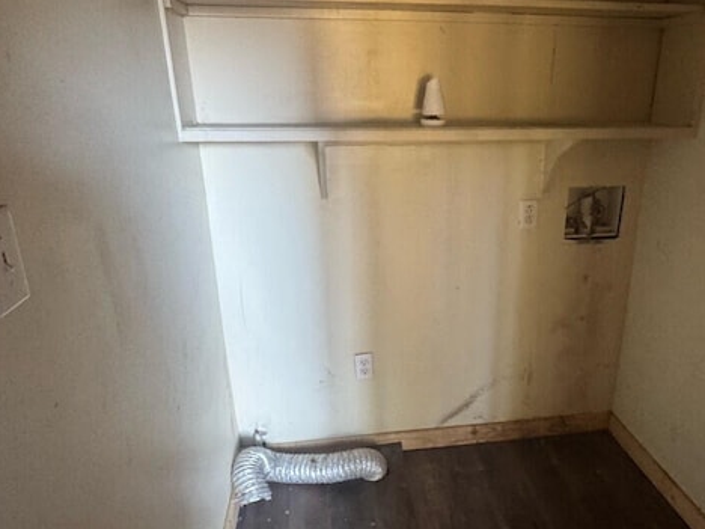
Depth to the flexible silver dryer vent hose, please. Approximately 6.7 ft.
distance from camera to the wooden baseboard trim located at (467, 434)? 7.5 ft or so.
